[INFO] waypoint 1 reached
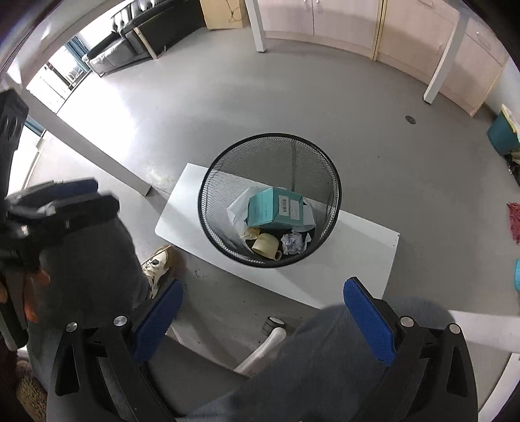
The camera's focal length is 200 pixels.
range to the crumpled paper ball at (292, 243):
21.2 inches
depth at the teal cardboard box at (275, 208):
18.3 inches
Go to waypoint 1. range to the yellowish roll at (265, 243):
21.3 inches
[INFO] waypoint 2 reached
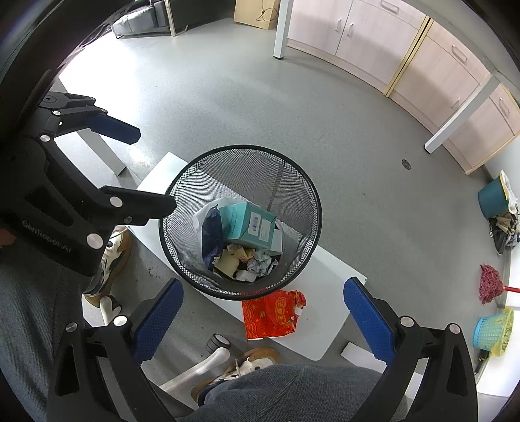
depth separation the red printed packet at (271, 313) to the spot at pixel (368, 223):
6.0 inches
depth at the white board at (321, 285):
21.2 inches
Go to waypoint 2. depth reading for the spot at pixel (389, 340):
2.1 inches
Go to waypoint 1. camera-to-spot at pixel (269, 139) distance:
14.5 inches
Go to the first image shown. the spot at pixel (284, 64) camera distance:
33.1 inches
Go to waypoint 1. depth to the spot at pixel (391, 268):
20.3 inches
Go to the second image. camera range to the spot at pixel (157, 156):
25.3 inches
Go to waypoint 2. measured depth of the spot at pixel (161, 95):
30.1 inches
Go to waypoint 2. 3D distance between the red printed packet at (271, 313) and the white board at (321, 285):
6.7 inches
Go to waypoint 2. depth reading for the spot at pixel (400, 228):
24.5 inches
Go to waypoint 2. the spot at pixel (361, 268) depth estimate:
22.3 inches
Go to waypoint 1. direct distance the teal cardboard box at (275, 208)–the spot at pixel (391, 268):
16.2 inches
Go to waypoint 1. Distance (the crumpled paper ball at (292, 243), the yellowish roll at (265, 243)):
3.0 inches
